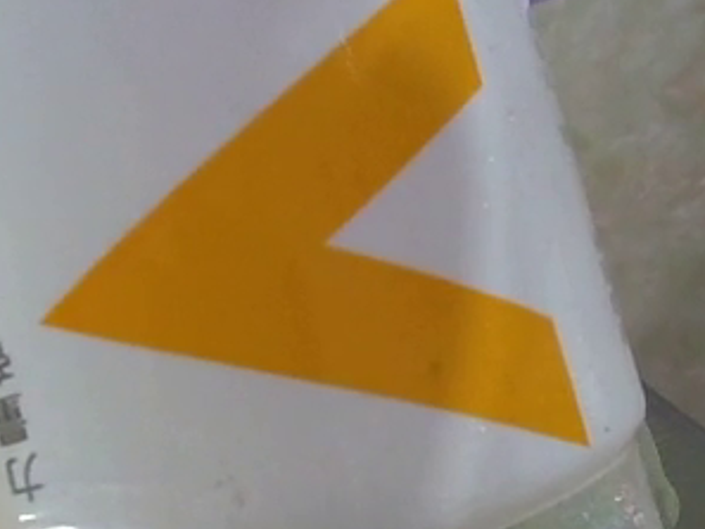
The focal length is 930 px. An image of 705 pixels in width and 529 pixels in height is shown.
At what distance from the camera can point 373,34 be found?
0.067m

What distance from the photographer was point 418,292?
6.6 centimetres

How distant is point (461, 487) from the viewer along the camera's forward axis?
67 millimetres

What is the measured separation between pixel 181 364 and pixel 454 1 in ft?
0.110

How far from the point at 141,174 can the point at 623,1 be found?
0.703 meters

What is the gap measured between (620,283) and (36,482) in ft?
1.770

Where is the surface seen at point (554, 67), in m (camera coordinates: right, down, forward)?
(0.160, -0.154, 0.735)

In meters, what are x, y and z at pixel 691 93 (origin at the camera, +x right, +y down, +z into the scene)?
(0.219, -0.110, 0.595)

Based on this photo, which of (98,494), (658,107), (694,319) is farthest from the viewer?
(658,107)

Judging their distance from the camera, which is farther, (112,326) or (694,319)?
(694,319)

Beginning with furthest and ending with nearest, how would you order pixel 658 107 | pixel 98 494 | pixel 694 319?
pixel 658 107 → pixel 694 319 → pixel 98 494

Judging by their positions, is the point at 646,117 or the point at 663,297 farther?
the point at 646,117

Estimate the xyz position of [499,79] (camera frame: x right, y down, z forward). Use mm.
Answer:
(11, -14, 71)

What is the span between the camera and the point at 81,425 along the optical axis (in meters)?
0.061

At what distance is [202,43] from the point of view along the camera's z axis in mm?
63

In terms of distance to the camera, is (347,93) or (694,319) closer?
(347,93)

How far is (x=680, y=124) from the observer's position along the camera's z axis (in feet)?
1.939

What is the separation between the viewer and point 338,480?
0.210 ft

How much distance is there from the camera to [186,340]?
0.061m

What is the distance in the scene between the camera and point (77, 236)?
0.061 metres
